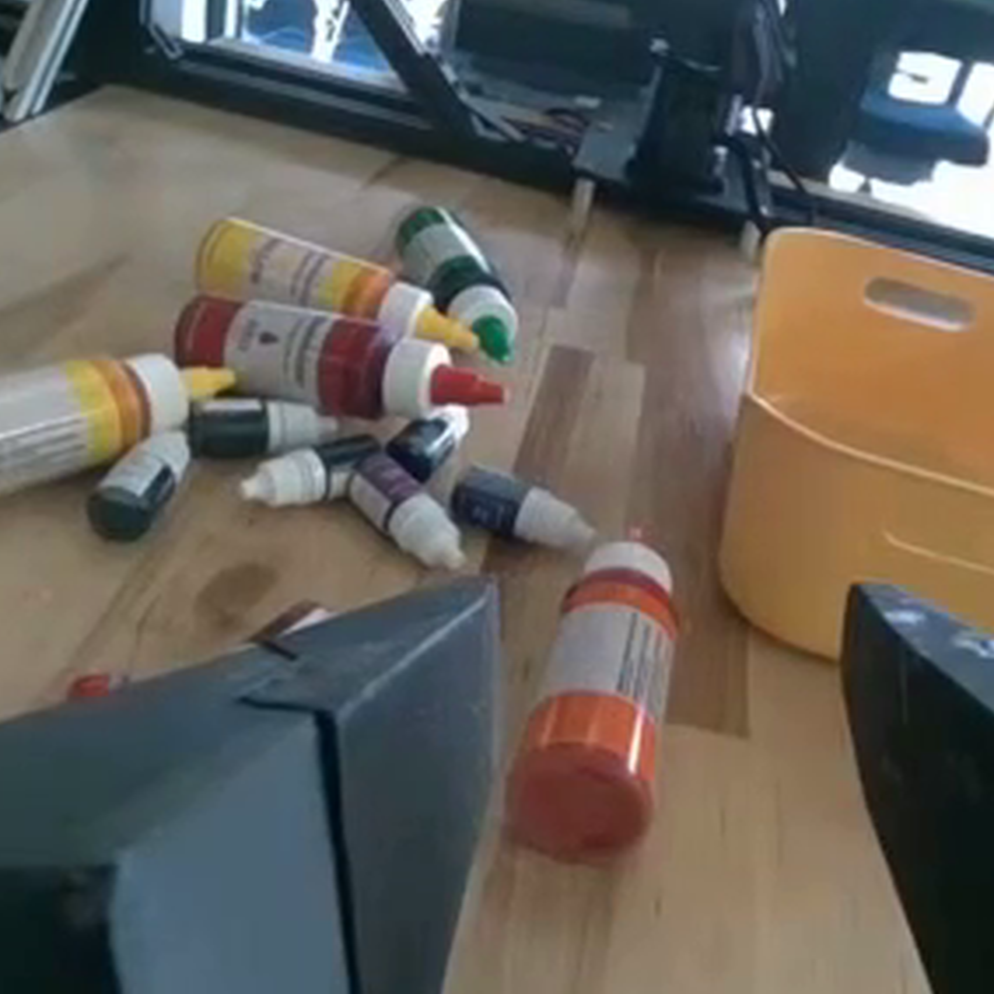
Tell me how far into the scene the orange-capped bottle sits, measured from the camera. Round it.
roughly 27 centimetres
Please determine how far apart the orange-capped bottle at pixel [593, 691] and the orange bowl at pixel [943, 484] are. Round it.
roughly 11 centimetres
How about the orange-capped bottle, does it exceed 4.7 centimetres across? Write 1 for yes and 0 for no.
0
